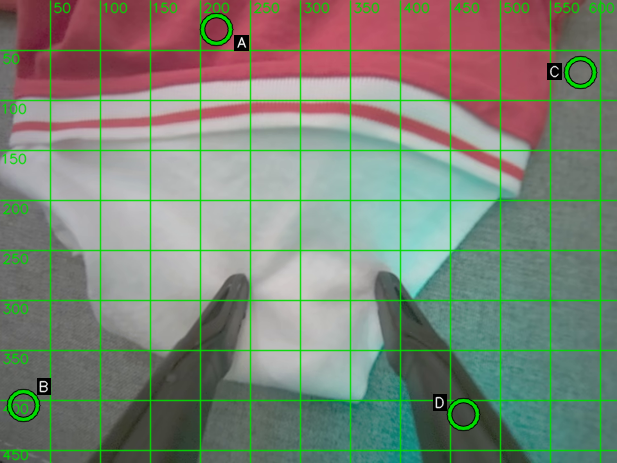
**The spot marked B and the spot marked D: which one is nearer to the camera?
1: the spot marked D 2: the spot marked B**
1

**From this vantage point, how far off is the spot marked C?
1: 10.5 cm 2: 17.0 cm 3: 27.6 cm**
1

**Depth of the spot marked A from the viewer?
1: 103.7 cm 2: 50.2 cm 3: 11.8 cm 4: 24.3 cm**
3

